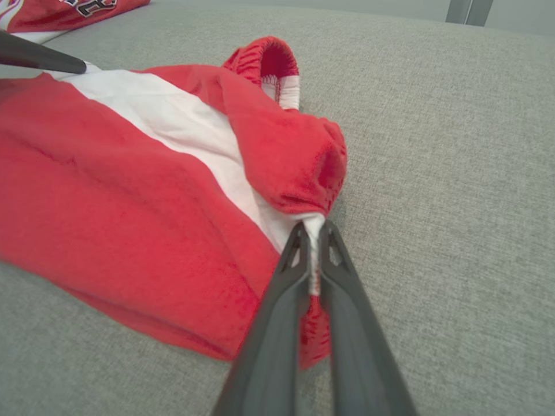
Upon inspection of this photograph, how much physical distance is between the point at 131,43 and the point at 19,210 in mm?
251

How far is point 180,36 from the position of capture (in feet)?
1.026

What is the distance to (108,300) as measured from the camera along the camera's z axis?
0.421ft

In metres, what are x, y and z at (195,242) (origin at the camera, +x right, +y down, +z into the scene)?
(-0.035, 0.015, 0.126)

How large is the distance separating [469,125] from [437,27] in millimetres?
176

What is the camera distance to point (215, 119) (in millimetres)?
147

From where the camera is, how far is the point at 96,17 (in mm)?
401

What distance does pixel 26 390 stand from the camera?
136 millimetres

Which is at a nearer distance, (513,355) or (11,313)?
(513,355)

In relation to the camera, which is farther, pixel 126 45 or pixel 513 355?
pixel 126 45

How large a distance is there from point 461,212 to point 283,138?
9.7 cm

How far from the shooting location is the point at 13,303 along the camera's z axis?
160mm

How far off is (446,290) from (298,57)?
0.716ft

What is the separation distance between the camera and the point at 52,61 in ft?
0.703

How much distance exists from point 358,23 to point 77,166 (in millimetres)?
290

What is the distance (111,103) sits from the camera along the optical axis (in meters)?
0.171

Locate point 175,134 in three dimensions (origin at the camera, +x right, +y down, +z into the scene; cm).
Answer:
(-5.1, -3.7, 14.7)

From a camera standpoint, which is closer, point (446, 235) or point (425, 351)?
point (425, 351)

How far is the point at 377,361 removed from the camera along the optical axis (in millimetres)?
55

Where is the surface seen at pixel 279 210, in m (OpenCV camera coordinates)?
(0.001, 0.001, 0.102)

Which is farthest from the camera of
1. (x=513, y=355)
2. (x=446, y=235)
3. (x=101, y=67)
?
(x=101, y=67)

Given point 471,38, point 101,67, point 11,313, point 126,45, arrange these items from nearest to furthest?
point 11,313 → point 471,38 → point 101,67 → point 126,45

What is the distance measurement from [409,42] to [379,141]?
14.5 centimetres
